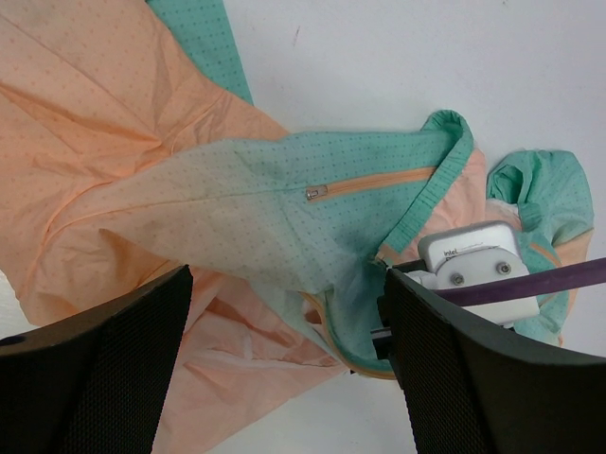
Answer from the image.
Measured in 3D, the distance from the spot at [300, 130] to the spot at [285, 112] is 0.021 metres.
The spot at [272, 363] and the spot at [212, 246] sit about 0.133 metres from each other.
Between the spot at [300, 130] and the spot at [153, 198], the more distant from the lens is the spot at [300, 130].
Along the camera's viewing axis, the spot at [111, 130] is 0.215 metres out.
Looking at the spot at [212, 246] and the spot at [272, 363], what sits nearer the lens is the spot at [212, 246].
